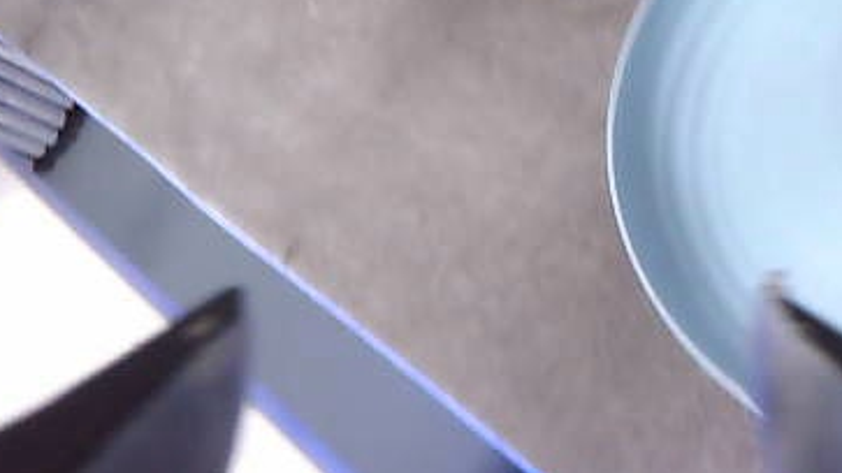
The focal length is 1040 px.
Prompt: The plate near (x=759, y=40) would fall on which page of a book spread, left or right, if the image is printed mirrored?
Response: left

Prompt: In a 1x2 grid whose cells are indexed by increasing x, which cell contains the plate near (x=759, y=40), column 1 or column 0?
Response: column 1

